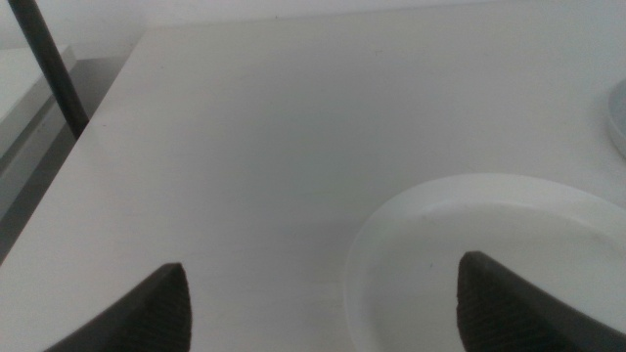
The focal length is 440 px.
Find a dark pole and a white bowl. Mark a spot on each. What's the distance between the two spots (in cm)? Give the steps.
Dark pole: at (49, 68), depth ≈ 37.6 cm
White bowl: at (489, 244), depth ≈ 27.7 cm
Gap in the image plane ≈ 35.8 cm
Depth gap = 37.6 - 27.7 = 9.9 cm
Distance = √(gap in the image plane² + depth gap²) = √(35.8² + 9.9²) = 37.1 cm
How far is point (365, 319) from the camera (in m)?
0.241
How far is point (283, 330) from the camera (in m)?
0.242
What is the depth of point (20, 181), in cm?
42.0
